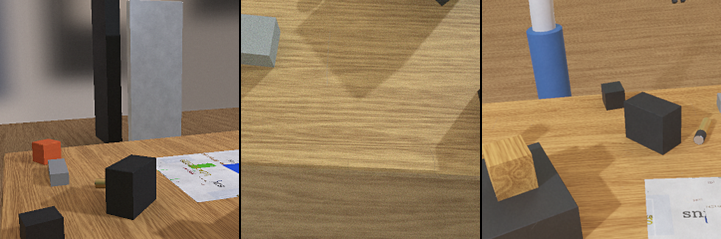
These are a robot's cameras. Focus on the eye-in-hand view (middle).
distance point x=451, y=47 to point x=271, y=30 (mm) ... 126
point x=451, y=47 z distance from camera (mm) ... 255
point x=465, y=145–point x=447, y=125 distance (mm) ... 17
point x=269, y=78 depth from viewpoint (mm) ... 241
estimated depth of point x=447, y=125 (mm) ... 240
